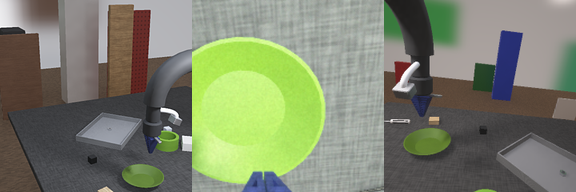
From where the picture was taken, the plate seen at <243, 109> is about 22 cm away.
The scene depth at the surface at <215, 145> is 22 cm.
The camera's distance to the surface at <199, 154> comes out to 21 cm.
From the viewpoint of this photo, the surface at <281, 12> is 19 cm away.
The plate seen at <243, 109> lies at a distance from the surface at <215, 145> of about 5 cm.
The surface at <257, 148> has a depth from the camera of 23 cm.
